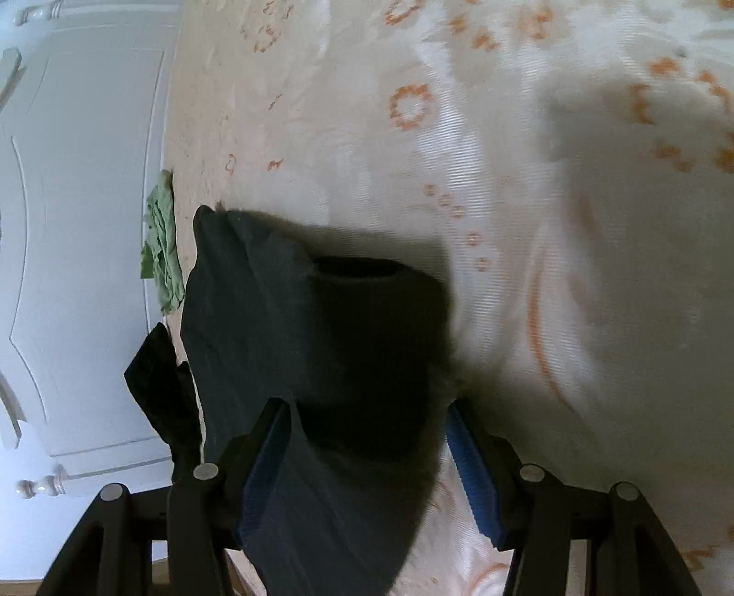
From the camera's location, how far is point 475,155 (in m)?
0.092

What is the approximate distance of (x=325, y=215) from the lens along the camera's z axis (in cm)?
15.6

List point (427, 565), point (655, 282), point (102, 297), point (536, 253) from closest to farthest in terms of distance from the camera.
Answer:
point (655, 282) < point (536, 253) < point (427, 565) < point (102, 297)

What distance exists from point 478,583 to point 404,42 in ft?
0.748

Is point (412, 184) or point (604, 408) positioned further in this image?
point (412, 184)

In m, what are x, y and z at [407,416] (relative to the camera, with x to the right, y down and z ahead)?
(0.011, 0.032, 0.106)

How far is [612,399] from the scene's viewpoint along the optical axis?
7.3 cm

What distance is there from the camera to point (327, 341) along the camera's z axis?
98mm

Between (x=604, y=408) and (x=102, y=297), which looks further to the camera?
(x=102, y=297)

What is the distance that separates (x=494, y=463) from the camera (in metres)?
0.066

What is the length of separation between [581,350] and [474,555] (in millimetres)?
99

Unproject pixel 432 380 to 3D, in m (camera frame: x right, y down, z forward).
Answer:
(0.018, 0.020, 0.105)

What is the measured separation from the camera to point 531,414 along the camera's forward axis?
3.69 inches

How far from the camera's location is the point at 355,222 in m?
0.140

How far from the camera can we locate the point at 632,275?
0.065 meters

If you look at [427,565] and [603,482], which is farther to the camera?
[427,565]

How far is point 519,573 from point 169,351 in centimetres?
81.2

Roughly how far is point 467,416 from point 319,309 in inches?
2.16

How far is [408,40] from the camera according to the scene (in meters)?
0.098

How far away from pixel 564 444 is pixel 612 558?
2.02 inches

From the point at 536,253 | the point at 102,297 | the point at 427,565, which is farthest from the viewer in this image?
the point at 102,297

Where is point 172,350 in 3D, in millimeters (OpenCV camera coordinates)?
(-464, 78, 685)

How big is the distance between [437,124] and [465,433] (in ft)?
0.311
